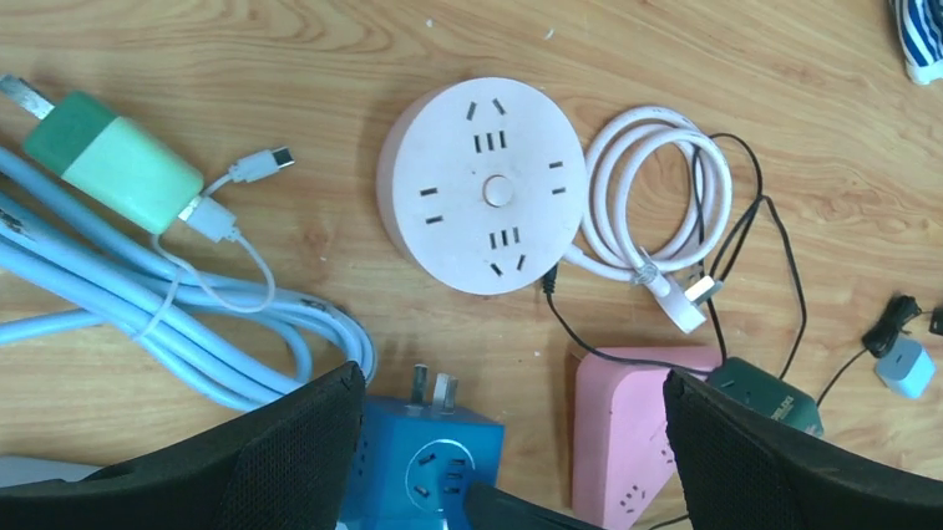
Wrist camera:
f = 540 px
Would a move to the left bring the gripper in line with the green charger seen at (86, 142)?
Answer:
yes
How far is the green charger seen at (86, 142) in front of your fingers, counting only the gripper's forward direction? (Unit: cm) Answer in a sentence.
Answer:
Counting only the direction the gripper points, the green charger seen at (86, 142) is ahead of the jaw tips by 6.3 centimeters.
